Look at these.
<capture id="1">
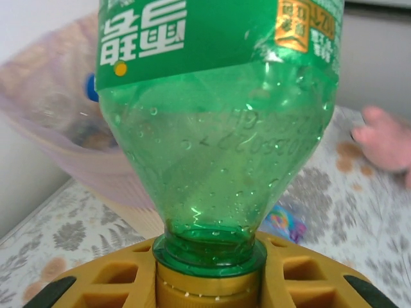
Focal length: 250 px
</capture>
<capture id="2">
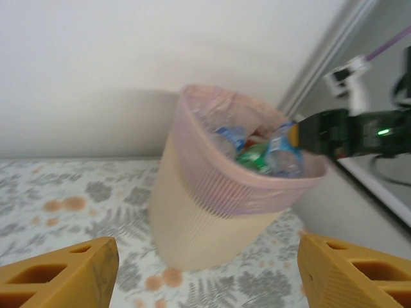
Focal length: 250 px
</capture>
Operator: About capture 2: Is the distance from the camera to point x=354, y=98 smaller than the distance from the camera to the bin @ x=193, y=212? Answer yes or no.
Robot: Yes.
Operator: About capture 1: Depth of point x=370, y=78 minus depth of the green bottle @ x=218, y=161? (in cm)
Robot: 58.1
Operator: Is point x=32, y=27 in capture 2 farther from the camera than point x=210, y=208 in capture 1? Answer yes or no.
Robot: Yes.
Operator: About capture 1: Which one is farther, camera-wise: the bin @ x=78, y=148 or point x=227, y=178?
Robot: bin @ x=78, y=148
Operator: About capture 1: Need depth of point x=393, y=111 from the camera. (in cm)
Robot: 66.2
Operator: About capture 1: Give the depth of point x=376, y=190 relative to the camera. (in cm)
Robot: 44.7
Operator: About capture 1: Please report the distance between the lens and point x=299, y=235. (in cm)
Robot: 37.3
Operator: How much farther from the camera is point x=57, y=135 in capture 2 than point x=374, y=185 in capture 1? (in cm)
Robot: 14.8
